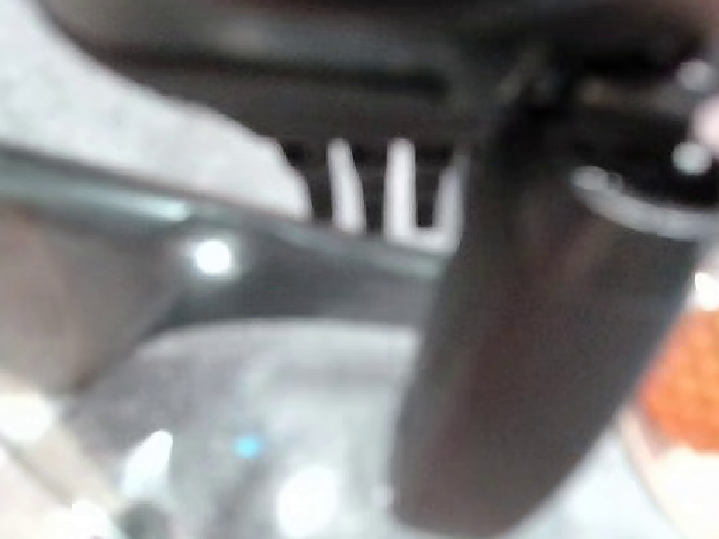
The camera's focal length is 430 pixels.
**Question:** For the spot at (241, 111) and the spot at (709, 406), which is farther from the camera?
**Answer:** The farther one is the spot at (709, 406).

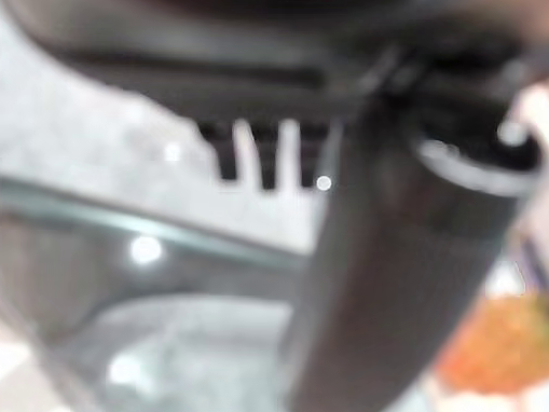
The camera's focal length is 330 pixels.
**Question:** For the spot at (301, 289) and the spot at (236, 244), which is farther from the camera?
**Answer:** The farther one is the spot at (236, 244).

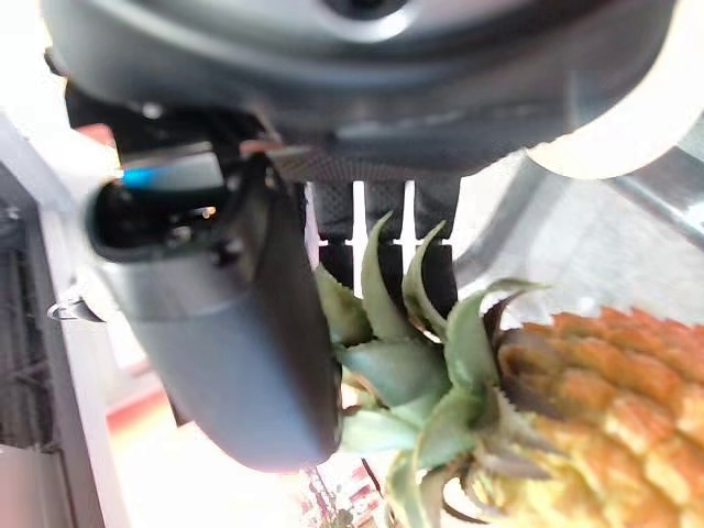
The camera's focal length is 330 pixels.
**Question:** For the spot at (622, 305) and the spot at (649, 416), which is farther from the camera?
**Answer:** The farther one is the spot at (622, 305).

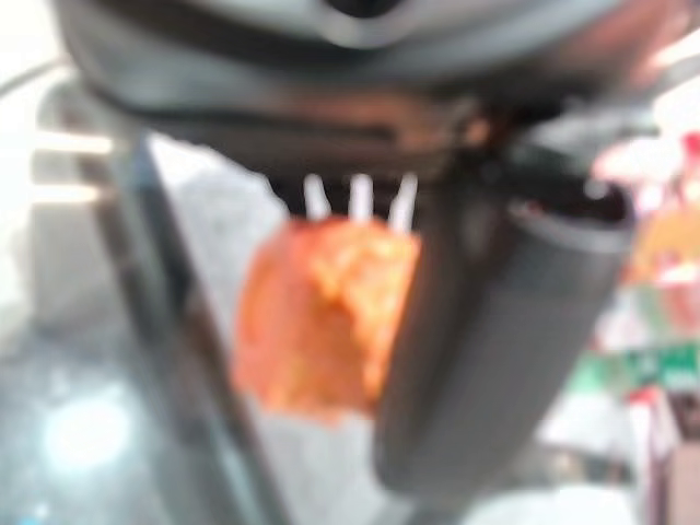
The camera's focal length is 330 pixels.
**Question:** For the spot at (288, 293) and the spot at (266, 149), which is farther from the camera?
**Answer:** The farther one is the spot at (288, 293).

